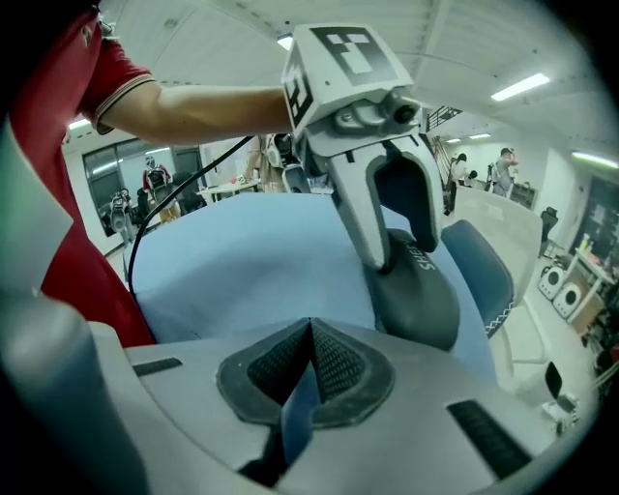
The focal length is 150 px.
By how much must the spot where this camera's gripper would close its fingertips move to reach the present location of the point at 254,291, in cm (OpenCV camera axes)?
(-6.8, 0.7, 7.4)

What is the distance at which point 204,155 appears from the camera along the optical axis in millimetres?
3752

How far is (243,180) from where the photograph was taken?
5.023ft

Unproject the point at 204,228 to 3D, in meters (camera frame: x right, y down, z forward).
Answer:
(-0.315, -0.051, 0.371)

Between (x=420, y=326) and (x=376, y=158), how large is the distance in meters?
0.14

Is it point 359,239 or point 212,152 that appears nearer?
point 359,239

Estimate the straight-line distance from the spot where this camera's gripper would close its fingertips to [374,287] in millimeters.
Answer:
69

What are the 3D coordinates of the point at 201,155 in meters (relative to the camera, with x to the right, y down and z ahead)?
(-3.726, -3.079, 3.766)

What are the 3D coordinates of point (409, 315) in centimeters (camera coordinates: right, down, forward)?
(7.6, 5.4, 9.4)

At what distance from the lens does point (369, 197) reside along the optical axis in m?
0.11

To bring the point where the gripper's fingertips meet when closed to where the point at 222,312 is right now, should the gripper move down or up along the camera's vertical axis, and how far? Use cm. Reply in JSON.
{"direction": "down", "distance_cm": 2.8}

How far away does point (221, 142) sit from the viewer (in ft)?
12.12

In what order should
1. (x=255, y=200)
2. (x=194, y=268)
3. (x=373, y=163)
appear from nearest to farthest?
1. (x=373, y=163)
2. (x=194, y=268)
3. (x=255, y=200)

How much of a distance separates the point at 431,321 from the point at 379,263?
0.208 ft

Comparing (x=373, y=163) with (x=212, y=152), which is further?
(x=212, y=152)

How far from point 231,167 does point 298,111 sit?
5394 mm

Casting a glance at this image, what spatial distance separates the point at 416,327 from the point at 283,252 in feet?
0.70

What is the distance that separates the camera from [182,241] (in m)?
0.32

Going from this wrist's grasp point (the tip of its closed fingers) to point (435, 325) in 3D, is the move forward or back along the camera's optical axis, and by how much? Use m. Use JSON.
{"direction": "back", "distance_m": 0.025}

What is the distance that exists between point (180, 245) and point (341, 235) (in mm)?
399

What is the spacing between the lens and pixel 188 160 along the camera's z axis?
3500 millimetres

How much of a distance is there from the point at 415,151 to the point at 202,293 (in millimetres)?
315

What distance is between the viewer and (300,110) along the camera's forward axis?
0.330 ft

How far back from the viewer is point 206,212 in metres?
0.51

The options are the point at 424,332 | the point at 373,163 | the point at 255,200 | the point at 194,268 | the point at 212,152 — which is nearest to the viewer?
the point at 424,332

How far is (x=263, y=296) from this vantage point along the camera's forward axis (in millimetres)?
174

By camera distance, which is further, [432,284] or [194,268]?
[194,268]
